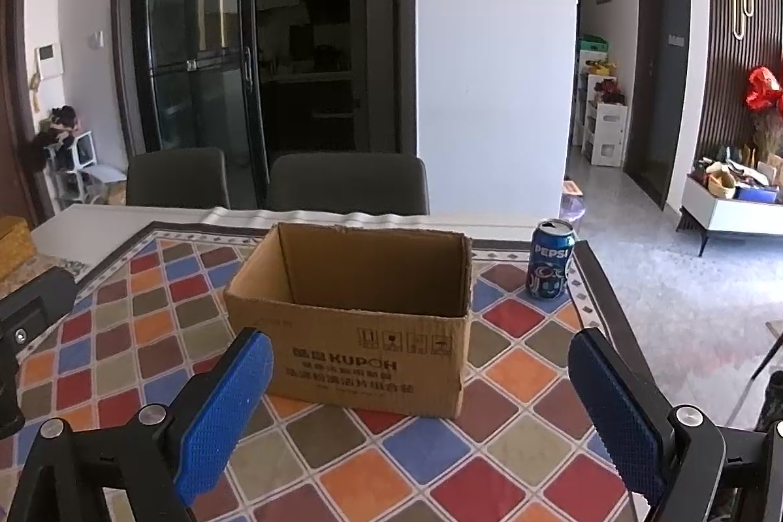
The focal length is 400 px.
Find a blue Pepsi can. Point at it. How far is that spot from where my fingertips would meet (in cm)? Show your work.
Where the fingertips would meet: pixel (423, 326), depth ≈ 12.9 cm
Blue Pepsi can: pixel (554, 238), depth ≈ 53.2 cm
Ahead = object depth − fingertip depth = 53.2 − 12.9 = 40.3 cm
Right of the fingertips ≈ 18.3 cm
Down from the fingertips ≈ -0.4 cm
Distance = √(ahead² + right² + down²) = √(40.3² + 18.3² + (-0.4)²) = 44.3 cm
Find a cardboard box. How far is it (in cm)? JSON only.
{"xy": [362, 312], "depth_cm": 32.6}
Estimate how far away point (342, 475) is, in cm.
32.1
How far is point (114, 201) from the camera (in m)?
1.65
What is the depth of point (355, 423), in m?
0.38
